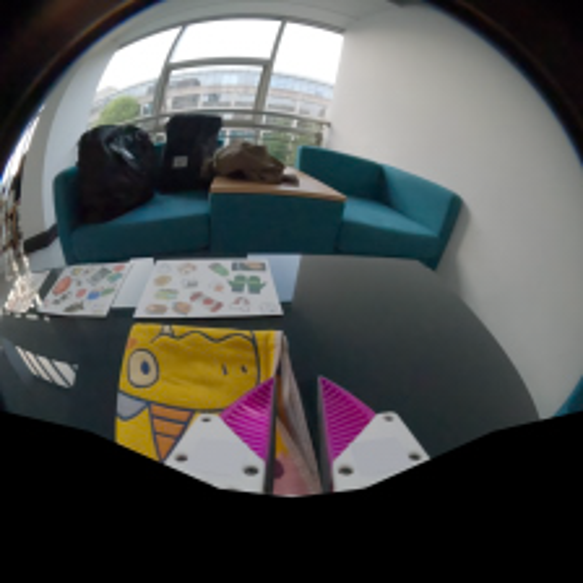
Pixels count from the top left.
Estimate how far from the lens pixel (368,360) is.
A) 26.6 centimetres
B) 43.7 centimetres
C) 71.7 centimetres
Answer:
A)
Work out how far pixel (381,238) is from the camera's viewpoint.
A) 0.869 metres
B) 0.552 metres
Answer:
A)
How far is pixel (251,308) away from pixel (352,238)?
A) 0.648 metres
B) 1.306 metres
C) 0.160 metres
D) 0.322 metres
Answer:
A)
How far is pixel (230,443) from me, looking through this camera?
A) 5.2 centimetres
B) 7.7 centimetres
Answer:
B)
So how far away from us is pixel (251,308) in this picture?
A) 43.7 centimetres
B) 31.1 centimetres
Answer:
B)
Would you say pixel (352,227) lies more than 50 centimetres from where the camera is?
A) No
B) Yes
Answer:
B)
